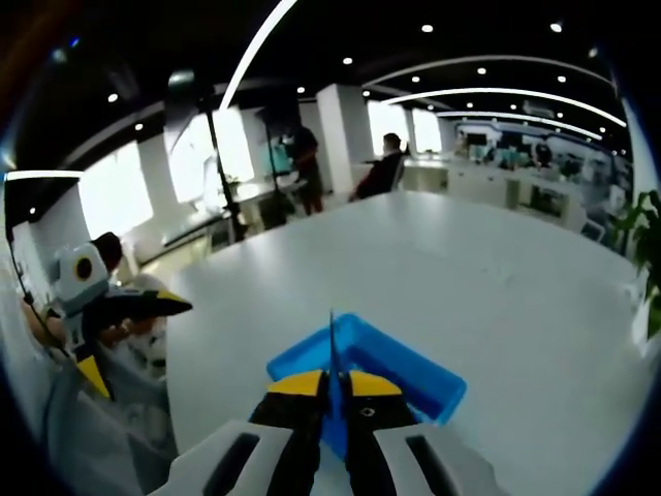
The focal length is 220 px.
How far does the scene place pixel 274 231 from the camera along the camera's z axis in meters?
0.78

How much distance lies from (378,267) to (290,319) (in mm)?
214

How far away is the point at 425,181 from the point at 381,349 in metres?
3.23

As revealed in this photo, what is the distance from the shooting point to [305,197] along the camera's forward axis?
2322 millimetres

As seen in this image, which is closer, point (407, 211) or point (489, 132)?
point (407, 211)

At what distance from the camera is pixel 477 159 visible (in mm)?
3575

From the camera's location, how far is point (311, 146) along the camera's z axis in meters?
2.11

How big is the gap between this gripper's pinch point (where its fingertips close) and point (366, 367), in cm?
14.3

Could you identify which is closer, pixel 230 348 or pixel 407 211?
pixel 230 348

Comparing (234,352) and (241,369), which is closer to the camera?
(241,369)

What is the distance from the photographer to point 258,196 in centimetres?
187.7

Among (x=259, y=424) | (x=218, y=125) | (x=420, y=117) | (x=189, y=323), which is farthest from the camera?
(x=420, y=117)

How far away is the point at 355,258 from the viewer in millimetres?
503

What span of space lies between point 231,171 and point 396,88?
359.6cm

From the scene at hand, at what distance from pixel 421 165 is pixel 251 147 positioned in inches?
113.81

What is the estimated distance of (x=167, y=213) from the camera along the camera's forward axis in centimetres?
300.3

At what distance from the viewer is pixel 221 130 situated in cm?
294.3

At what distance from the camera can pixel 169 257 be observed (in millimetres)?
3007

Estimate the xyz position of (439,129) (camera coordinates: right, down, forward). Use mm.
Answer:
(2905, -3673, 4623)

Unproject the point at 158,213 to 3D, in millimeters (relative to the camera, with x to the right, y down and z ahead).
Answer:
(-3092, -904, 2896)

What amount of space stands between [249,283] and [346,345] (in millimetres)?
299

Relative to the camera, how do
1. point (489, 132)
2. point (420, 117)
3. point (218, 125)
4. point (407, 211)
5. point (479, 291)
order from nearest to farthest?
point (479, 291)
point (407, 211)
point (218, 125)
point (489, 132)
point (420, 117)

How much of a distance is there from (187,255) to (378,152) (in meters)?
4.05

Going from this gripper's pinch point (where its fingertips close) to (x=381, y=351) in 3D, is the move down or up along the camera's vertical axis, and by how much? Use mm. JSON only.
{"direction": "down", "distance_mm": 42}

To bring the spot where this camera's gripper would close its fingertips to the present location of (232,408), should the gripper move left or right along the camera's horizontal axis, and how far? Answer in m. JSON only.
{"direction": "left", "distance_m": 0.129}

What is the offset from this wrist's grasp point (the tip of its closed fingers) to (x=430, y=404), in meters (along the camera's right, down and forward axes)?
(0.101, 0.089, 0.058)

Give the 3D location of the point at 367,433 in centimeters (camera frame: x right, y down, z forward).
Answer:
(1.1, 5.2, 5.2)
